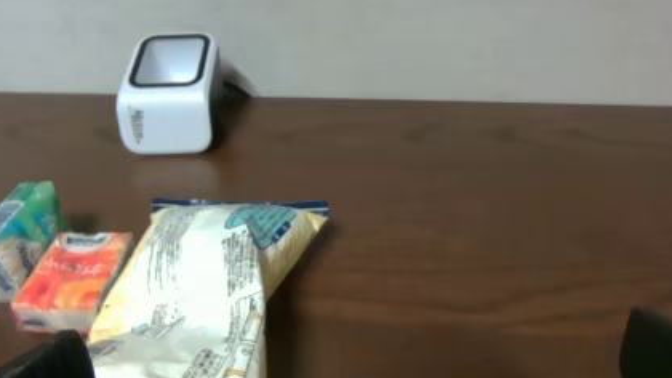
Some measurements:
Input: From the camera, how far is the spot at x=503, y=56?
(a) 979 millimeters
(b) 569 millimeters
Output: b
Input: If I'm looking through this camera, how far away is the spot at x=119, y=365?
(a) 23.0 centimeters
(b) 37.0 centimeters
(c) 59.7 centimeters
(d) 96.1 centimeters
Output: a
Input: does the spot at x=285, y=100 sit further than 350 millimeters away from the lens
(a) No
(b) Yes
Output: b
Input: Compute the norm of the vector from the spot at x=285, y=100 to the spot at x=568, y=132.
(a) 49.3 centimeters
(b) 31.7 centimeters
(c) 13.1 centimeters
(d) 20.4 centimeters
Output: b
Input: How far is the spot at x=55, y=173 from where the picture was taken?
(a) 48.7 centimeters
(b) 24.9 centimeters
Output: a
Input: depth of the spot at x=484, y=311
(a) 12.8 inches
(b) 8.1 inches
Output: a
